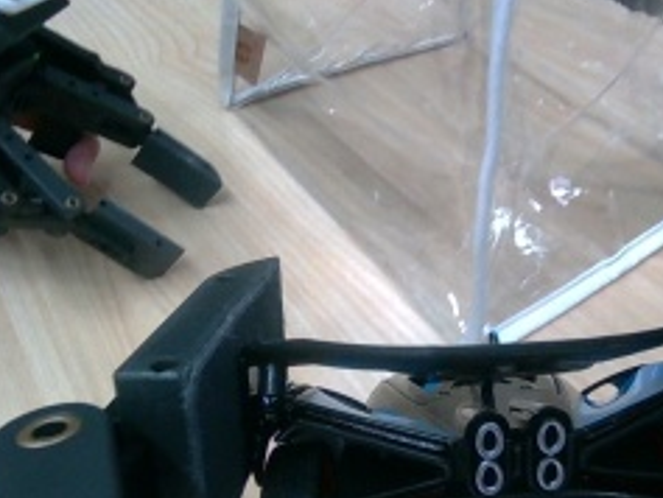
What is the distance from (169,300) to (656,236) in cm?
23.9

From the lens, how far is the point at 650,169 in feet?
1.117

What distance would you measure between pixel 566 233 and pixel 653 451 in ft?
0.782

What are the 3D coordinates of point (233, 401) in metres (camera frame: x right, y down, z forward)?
(-0.012, 0.020, 0.082)

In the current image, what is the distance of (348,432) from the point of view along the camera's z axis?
0.083 meters

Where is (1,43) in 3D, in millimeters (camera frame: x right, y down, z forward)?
(-123, -78, 253)

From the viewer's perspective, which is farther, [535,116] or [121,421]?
[535,116]

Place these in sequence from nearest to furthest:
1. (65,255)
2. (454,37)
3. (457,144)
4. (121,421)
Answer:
(121,421) < (65,255) < (457,144) < (454,37)

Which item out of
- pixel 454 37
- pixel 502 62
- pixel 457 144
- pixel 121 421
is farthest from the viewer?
pixel 454 37

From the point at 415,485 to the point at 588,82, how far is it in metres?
0.411

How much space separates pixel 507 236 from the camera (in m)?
0.303

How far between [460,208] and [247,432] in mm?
252

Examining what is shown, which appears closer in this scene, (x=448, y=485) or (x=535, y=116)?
(x=448, y=485)

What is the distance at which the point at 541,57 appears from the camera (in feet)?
1.473

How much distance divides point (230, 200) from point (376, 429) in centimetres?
26.5

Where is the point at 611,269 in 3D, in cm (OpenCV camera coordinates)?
(13.5, 1.0, 27.6)

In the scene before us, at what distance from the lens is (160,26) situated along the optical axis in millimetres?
501

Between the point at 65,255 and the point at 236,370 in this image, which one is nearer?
the point at 236,370

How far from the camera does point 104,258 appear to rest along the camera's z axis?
305mm

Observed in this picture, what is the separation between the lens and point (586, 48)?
0.458 meters

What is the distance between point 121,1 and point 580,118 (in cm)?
38.6

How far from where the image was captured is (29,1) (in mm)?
226

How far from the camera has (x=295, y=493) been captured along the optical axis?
82 mm
